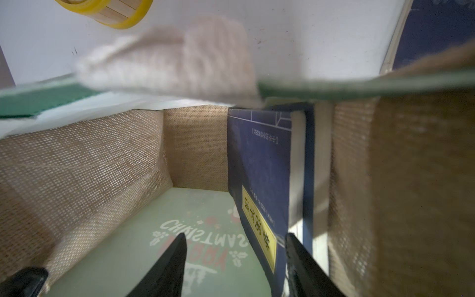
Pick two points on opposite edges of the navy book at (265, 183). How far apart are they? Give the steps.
Real size ~ 13.2 cm
Edge pixels: (264, 270), (266, 110)
Size in pixels = sqrt((266 - 264)**2 + (270 - 110)**2) = 160 px
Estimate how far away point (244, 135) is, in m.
0.180
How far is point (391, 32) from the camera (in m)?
0.193
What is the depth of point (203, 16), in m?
0.245
